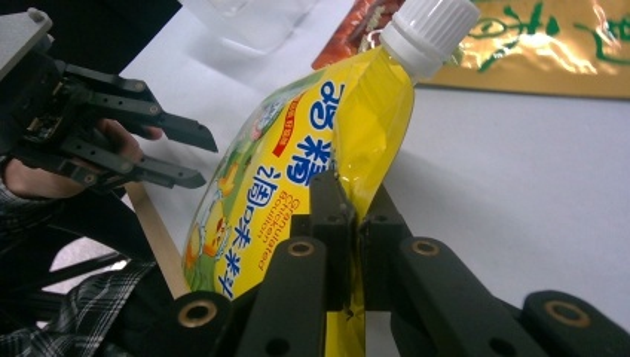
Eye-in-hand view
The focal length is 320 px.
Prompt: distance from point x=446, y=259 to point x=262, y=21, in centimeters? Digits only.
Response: 26.9

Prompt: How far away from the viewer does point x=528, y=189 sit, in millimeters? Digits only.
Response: 146

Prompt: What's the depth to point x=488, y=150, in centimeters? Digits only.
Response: 16.3

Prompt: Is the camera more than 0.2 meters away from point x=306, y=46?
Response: yes

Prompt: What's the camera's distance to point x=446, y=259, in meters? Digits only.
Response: 0.067

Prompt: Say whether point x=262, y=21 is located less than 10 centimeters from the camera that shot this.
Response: no

